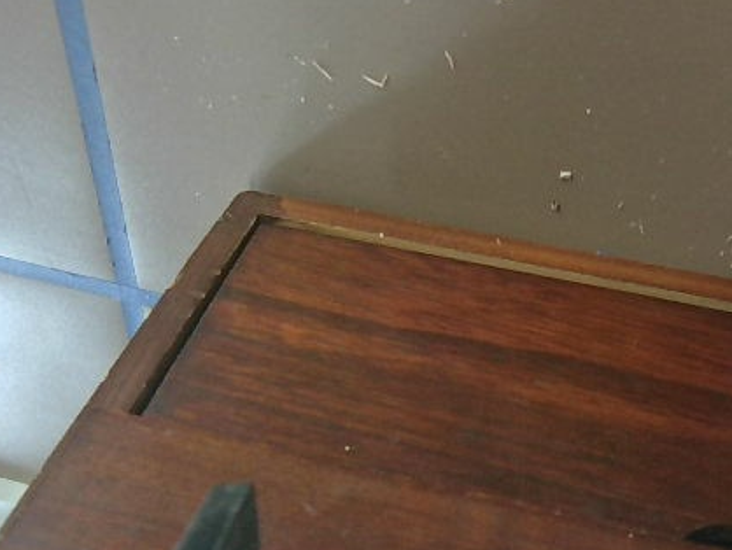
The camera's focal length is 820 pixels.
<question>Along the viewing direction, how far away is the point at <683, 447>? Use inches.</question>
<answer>8.8 inches</answer>
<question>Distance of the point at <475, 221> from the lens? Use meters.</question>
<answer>0.285 meters</answer>
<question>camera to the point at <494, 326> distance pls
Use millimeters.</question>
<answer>254 millimeters</answer>
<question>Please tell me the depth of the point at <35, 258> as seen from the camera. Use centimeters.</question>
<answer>36.5 centimeters</answer>
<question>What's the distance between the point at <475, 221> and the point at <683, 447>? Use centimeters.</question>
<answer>10.5 centimeters</answer>
